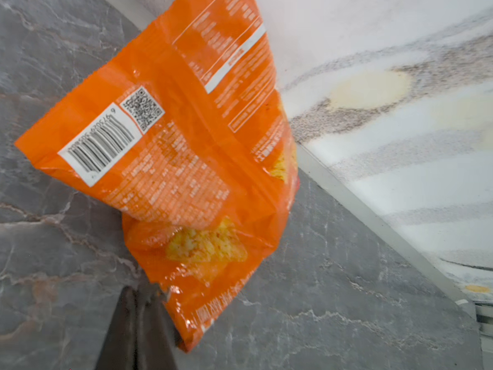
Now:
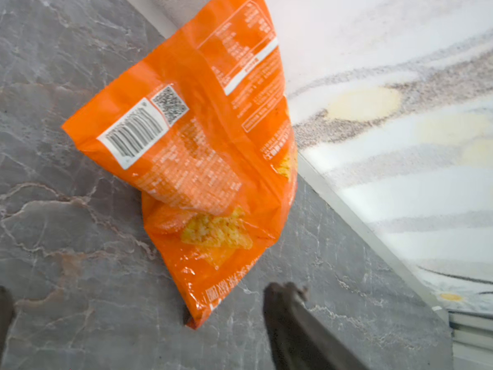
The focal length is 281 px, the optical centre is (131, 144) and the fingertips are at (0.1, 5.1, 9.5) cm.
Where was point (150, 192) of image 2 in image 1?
[122, 209]
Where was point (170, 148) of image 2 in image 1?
[143, 158]
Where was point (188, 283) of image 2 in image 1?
[176, 303]
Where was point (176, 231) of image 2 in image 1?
[161, 245]
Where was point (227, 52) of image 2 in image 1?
[207, 45]
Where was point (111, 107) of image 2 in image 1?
[73, 117]
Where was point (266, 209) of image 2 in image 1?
[259, 217]
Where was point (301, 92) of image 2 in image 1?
[299, 82]
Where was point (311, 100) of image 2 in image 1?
[311, 89]
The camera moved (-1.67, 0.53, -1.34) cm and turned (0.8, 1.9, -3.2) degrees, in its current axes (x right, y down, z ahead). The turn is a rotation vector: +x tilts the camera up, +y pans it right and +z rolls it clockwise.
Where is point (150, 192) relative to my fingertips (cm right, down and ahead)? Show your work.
Match in image 1: (122, 209)
Lens distortion: small
Corrected for the turn = (122, 209) rotated by (-0.8, -1.9, 3.2) degrees = (109, 212)
Disparity in x = 109 - 150 = -41 px
Pixels from centre = 109 - 131 = -22 px
Depth = (focal length · move right - pixels from centre · move ahead) / disparity = (281 · (-1.67) - (-22) · (-1.34)) / (-41) = (-469.27 - 29.48) / (-41) = -498.75 / (-41) = 12.2 cm
Right of the camera ≈ 0.8 cm
Down from the camera ≈ 1.9 cm
From the fingertips = (right, down, depth) - fingertips = (0.8, 1.9, 12.2) - (0.1, 5.1, 9.5) = (0.7, -3.2, 2.7) cm
Between the fingers? no
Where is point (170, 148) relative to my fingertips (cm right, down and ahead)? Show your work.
Match in image 1: (143, 158)
Lens distortion: small
Corrected for the turn = (143, 158) rotated by (-0.8, -1.9, 3.2) degrees = (133, 162)
Disparity in x = 133 - 170 = -37 px
Pixels from centre = 133 - 131 = 2 px
Depth = (focal length · move right - pixels from centre · move ahead) / disparity = (281 · (-1.67) - 2 · (-1.34)) / (-37) = (-469.27 - (-2.68)) / (-37) = -466.59 / (-37) = 12.6 cm
Right of the camera = (x - centre x) · depth / focal length = (170 - 131) · 12.6 / 281 = 1.7 cm
Down from the camera = (y - centre y) · depth / focal length = (148 - 144) · 12.6 / 281 = 0.2 cm
From the fingertips = (right, down, depth) - fingertips = (1.7, 0.2, 12.6) - (0.1, 5.1, 9.5) = (1.6, -4.9, 3.1) cm
Between the fingers? no
